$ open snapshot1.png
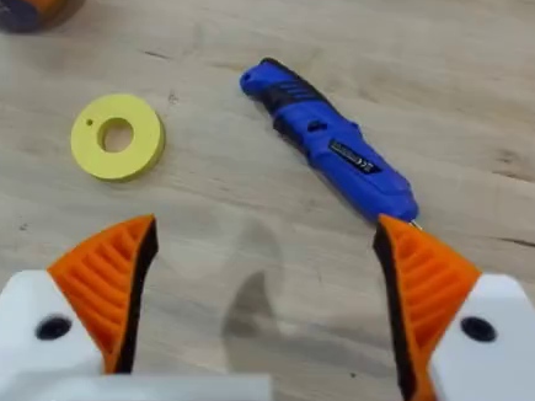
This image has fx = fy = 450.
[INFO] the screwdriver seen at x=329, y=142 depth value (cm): 40
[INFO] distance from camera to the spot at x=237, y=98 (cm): 46
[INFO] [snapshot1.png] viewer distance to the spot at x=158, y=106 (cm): 46
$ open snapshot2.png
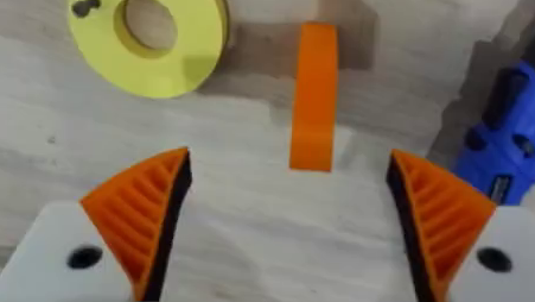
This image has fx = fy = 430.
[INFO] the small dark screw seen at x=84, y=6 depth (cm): 23
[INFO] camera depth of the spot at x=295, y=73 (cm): 27
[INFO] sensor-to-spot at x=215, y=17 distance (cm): 24
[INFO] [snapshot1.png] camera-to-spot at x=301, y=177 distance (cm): 44
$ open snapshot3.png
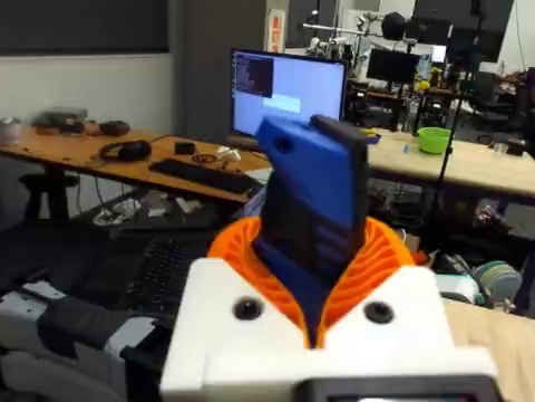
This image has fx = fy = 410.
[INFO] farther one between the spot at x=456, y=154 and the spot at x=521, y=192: spot at x=456, y=154
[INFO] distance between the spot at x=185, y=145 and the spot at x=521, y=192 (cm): 168
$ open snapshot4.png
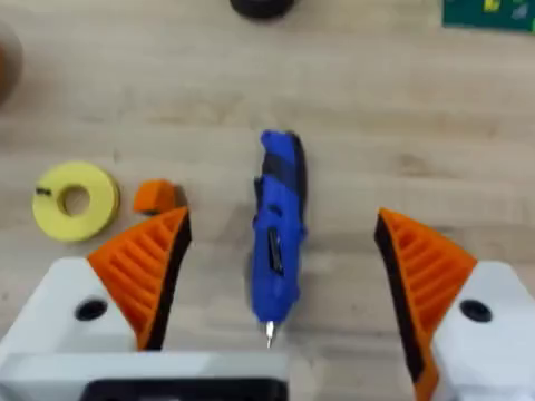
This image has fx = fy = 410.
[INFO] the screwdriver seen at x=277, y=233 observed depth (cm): 41
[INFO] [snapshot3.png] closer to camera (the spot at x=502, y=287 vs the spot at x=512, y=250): spot at x=502, y=287
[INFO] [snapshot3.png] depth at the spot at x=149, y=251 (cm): 96
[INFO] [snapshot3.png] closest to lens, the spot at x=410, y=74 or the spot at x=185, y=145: spot at x=185, y=145
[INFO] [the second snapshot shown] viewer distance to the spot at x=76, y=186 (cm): 35
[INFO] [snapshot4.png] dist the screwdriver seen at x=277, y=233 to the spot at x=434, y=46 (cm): 31
